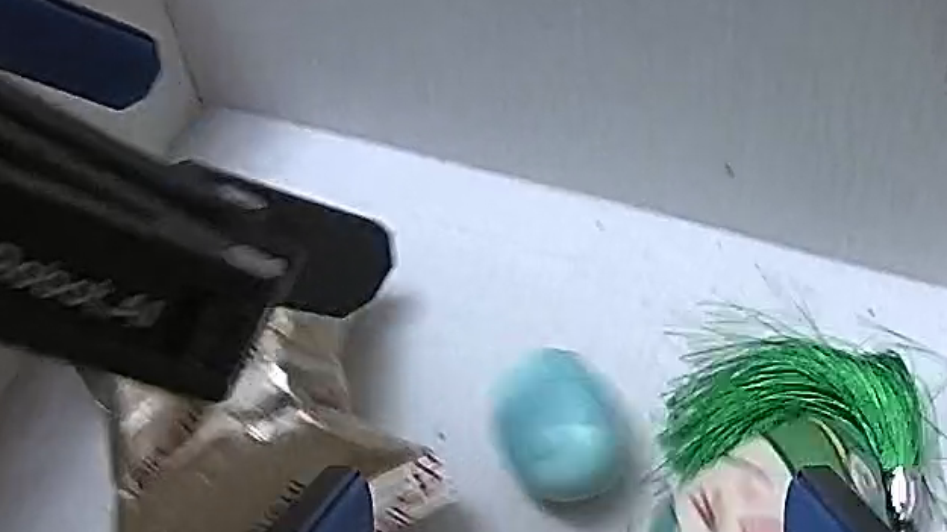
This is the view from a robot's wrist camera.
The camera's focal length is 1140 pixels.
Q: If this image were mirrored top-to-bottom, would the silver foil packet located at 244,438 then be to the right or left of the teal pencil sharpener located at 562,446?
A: left
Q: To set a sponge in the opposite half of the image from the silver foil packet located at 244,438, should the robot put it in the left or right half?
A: right
